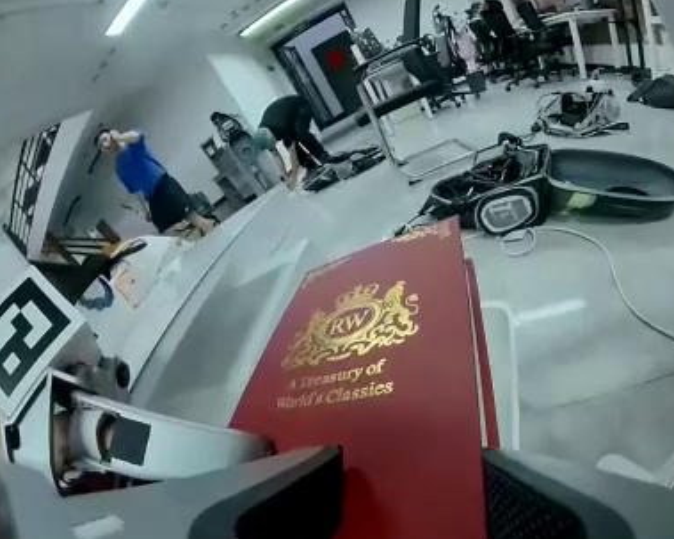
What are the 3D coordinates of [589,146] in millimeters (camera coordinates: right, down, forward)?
(1063, -616, 838)

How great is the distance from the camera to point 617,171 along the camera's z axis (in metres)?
0.544

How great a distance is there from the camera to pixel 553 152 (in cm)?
66.9

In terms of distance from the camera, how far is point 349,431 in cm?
10.1

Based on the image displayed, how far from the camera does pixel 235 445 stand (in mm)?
105

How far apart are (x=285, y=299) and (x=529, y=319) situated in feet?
1.581

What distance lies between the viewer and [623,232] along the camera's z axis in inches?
17.75

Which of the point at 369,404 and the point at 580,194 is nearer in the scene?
the point at 369,404

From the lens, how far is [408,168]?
166.0cm

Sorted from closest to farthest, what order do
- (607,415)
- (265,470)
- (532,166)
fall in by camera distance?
(265,470) → (607,415) → (532,166)

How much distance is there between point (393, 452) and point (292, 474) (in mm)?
41

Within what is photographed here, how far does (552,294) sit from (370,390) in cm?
57.3

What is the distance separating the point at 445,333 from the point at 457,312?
0.48 inches

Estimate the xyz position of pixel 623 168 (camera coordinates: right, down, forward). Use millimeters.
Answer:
(845, -371, 530)

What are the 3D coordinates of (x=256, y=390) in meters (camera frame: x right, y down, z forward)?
(-0.048, 0.067, 0.147)

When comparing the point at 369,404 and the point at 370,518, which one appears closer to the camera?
the point at 370,518

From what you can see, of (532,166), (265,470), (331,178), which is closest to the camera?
(265,470)

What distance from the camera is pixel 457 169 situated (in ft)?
4.126

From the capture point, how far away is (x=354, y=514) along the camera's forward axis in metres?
0.075

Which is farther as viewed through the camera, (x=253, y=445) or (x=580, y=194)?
(x=580, y=194)

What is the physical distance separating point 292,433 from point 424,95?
1.447 metres

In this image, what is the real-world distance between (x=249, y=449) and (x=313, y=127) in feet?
22.409

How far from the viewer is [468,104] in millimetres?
2653
